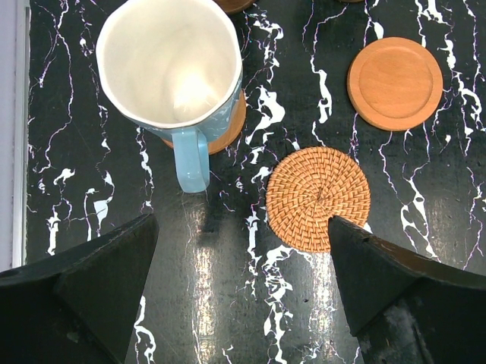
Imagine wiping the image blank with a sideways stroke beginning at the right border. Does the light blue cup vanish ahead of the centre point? no
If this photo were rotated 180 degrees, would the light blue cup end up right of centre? yes
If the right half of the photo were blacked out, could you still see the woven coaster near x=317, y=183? no
